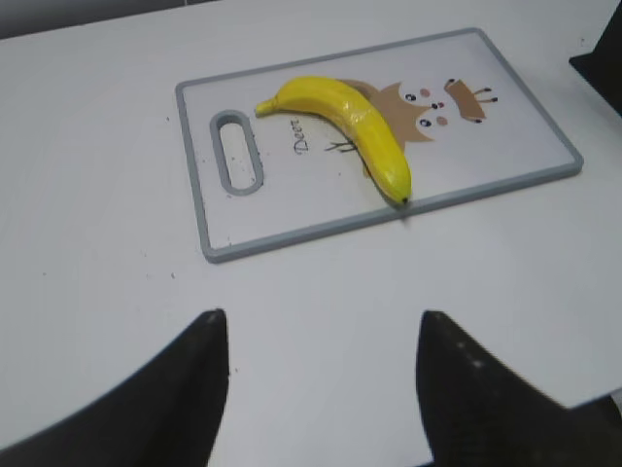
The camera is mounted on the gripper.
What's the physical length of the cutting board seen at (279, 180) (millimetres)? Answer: Somewhere around 359 mm.
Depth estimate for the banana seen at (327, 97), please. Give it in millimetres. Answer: Looks like 461 mm.
